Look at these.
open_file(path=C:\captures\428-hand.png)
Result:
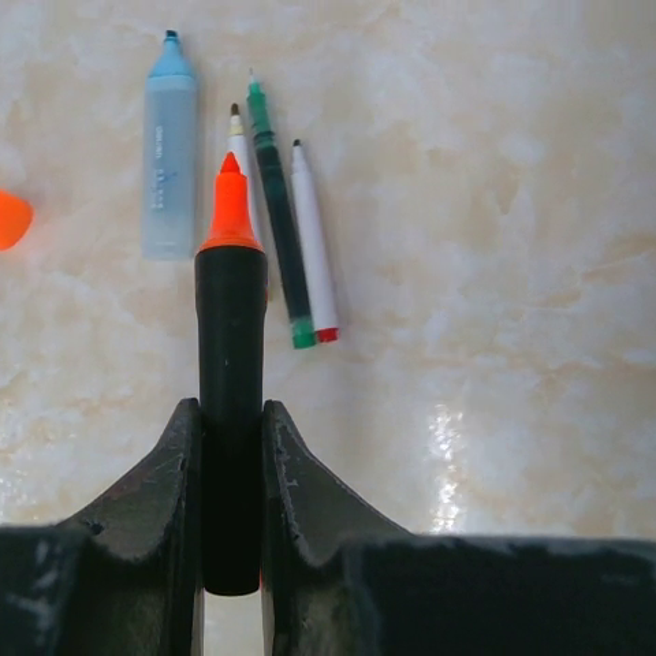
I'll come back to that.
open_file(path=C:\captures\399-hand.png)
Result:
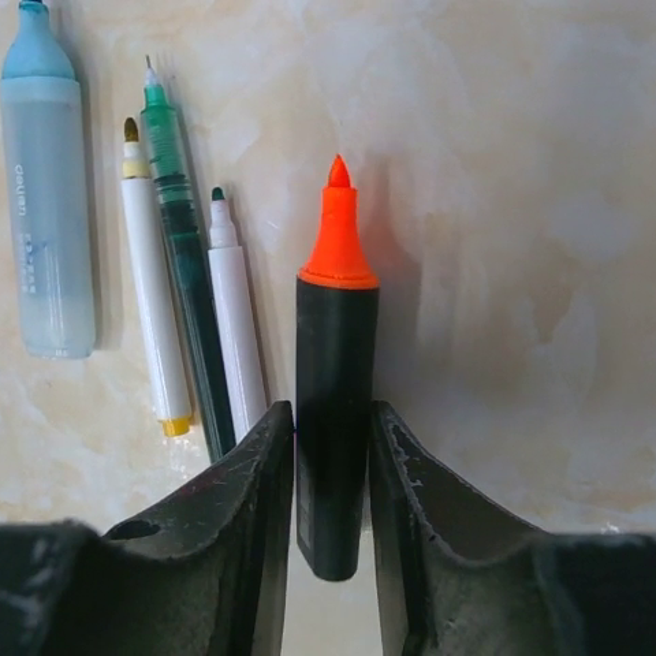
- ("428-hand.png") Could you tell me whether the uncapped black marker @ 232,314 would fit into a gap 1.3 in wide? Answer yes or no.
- yes
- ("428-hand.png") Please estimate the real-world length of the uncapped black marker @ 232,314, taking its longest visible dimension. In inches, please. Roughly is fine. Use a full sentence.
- Based on the photo, the length of the uncapped black marker @ 232,314 is estimated at 4 in.
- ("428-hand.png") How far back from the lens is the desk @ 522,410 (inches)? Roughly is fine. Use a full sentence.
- The distance from the camera to the desk @ 522,410 is 9 in.
